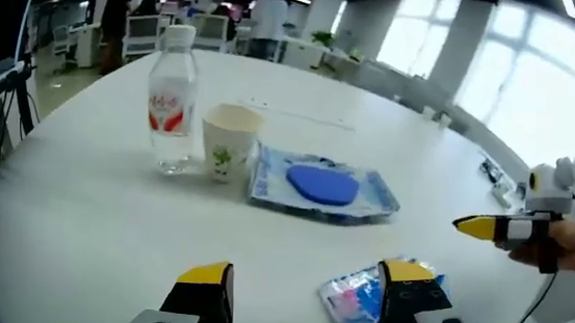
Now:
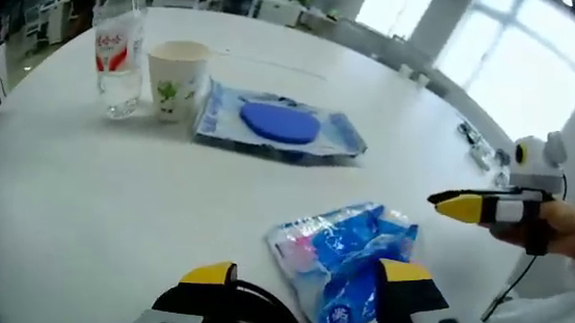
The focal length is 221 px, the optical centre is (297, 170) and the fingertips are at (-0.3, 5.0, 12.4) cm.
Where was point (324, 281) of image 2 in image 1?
out of view
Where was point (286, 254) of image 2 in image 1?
[336, 305]
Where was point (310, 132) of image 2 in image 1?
[350, 193]
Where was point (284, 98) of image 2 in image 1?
[324, 158]
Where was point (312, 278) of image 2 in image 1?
out of view
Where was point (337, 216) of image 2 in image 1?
[376, 270]
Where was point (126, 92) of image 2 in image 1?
[179, 151]
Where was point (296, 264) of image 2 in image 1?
[344, 312]
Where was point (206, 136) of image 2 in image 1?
[259, 200]
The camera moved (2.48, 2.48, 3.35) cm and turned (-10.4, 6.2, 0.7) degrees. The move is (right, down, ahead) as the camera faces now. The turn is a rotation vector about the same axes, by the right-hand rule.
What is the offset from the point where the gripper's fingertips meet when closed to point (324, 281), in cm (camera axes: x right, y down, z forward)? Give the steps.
Same point in image 1: out of view, so can't triangulate
Depth by eye ≈ 13.3 cm
Right of the camera ≈ 1.8 cm
Down from the camera ≈ 7.3 cm
Offset = (right, down, depth) − fingertips = (1.8, 7.3, 13.3) − (-0.3, 5.0, 12.4) = (2.1, 2.3, 0.9) cm
Is that point where the fingertips would close? no
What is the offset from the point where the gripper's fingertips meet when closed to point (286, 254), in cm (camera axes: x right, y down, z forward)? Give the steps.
Same point in image 1: (336, 305)
Lens distortion: too large to triangulate
Depth by eye ≈ 15.8 cm
Right of the camera ≈ -0.9 cm
Down from the camera ≈ 6.3 cm
Offset = (right, down, depth) − fingertips = (-0.9, 6.3, 15.8) − (-0.3, 5.0, 12.4) = (-0.6, 1.3, 3.4) cm
Is that point where the fingertips would close? no
